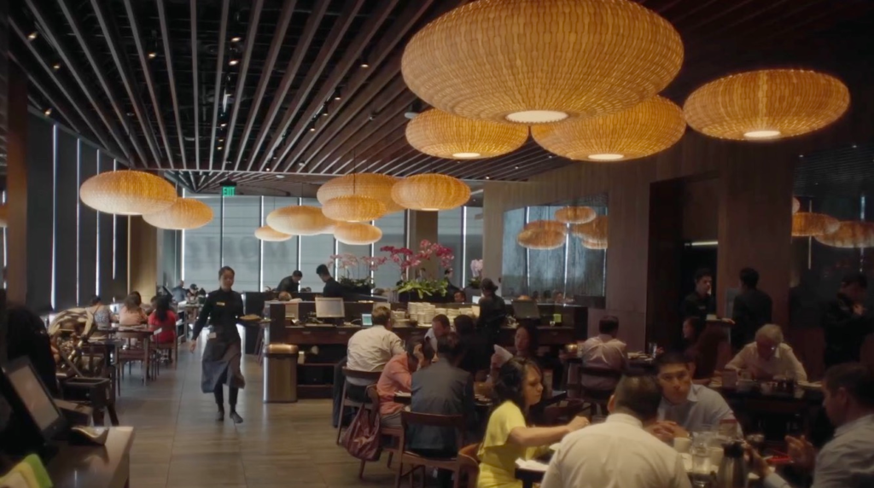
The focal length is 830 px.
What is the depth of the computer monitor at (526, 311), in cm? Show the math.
Edges: (513, 309), (539, 309)
Physical size ≈ 35.9 cm
Apparent size = 539 - 513 = 26 px
Distance from the camera = focal length * physical size / apparent size = 830 * 35.9 / 26 = 1146.0 cm
